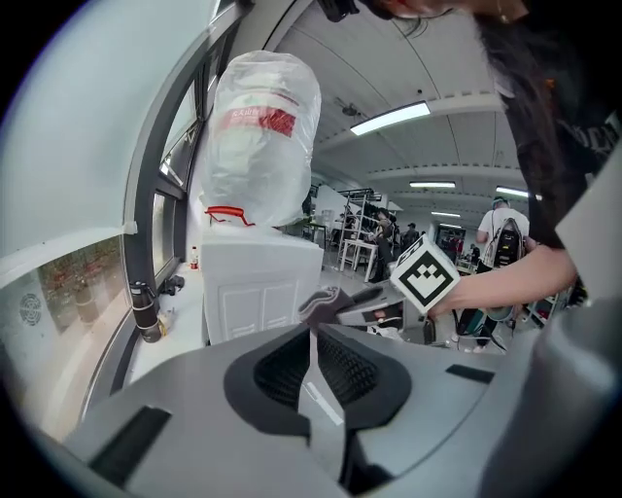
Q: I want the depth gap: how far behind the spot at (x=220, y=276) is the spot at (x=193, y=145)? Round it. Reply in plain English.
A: Approximately 78 centimeters.
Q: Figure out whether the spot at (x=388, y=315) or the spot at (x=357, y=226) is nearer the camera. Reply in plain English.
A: I'd say the spot at (x=388, y=315).
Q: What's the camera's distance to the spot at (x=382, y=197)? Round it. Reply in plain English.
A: Maybe 481 centimeters.
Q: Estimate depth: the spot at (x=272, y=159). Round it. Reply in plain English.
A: Depth: 26 centimeters.
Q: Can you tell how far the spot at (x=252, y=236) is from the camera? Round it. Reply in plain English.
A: 29 centimeters.
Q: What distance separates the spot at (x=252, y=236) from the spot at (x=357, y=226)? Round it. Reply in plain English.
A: I'd say 378 centimeters.
